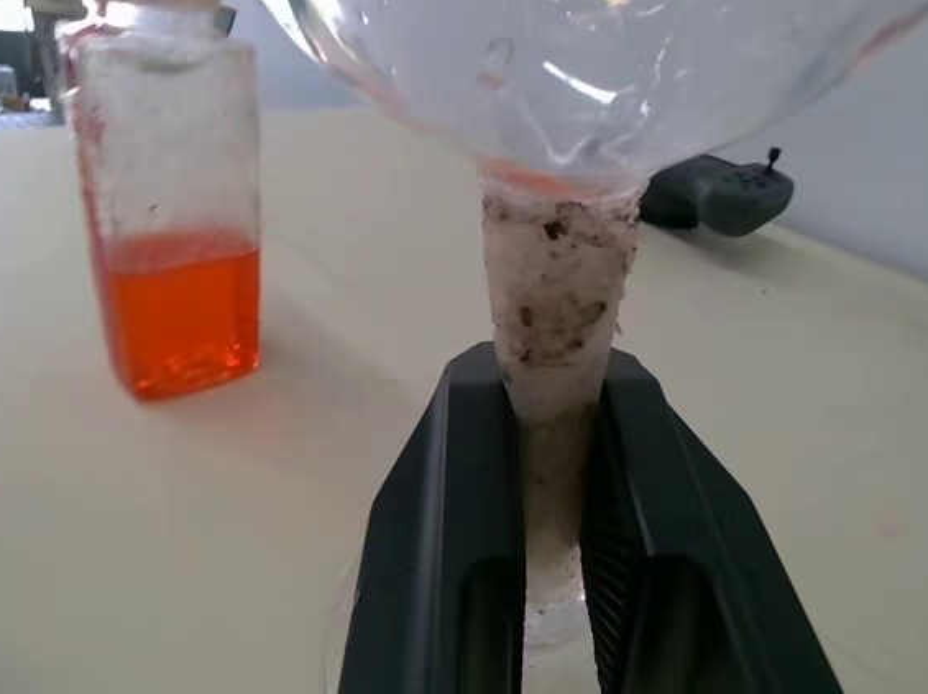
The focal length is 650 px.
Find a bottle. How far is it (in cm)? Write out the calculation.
Location: (160, 102)
Edges: (79, 170), (257, 153)
Size in the image = √((257 − 79)² + (170 − 153)²) = 179 px
Actual size ≈ 5.9 cm
Distance = focal length × actual size / size in the image = 650 × 5.9 / 179 = 21.4 cm
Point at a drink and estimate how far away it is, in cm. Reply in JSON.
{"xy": [178, 291], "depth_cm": 24.2}
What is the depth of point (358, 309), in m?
0.33
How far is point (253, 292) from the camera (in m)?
0.26
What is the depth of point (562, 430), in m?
0.07
